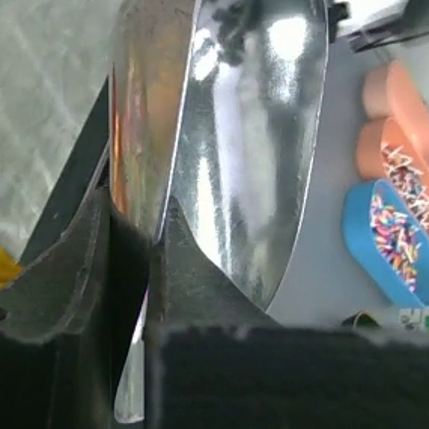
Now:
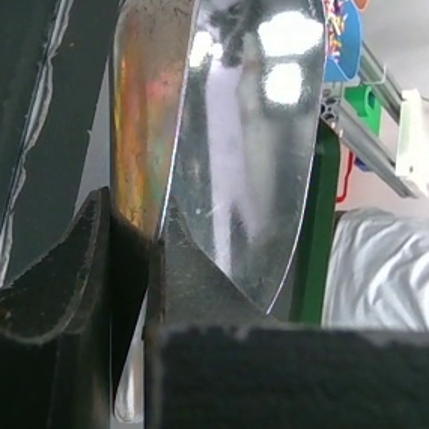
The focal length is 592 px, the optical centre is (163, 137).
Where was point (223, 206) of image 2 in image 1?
moved
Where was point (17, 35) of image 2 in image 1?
hidden
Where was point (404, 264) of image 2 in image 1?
out of view
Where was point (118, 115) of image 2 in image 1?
moved
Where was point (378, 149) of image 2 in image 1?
out of view
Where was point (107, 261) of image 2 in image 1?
on the gripper
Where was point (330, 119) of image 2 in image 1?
hidden
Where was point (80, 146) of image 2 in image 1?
hidden
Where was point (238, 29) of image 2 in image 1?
moved
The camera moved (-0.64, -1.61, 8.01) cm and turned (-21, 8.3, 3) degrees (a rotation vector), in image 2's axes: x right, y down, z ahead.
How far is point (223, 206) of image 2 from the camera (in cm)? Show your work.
In image 1: it moved, so can't triangulate
Estimated depth ≈ 15.8 cm
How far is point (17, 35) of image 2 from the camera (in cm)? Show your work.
In image 1: hidden, so can't triangulate
Estimated depth ≈ 36.9 cm
